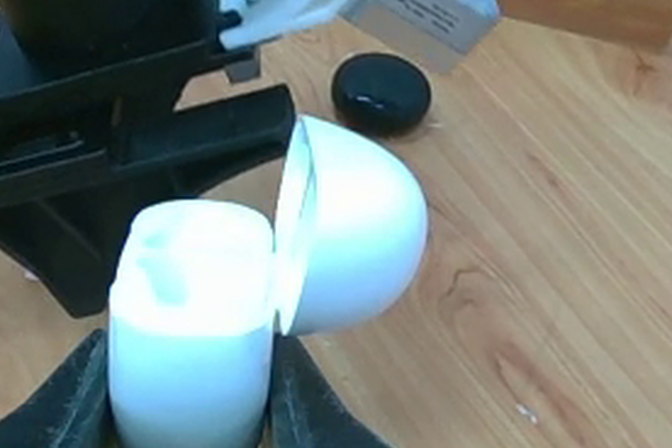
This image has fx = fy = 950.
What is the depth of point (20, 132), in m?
0.271
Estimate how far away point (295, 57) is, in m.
0.499
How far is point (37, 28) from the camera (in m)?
0.256
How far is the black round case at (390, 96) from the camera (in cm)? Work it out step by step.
Physical size ≈ 4.7 cm
Edges: (332, 96), (429, 96)
Size in pixels = 429 - 332 = 97 px
Distance = focal length * physical size / size in pixels = 950 * 4.7 / 97 = 46.0 cm
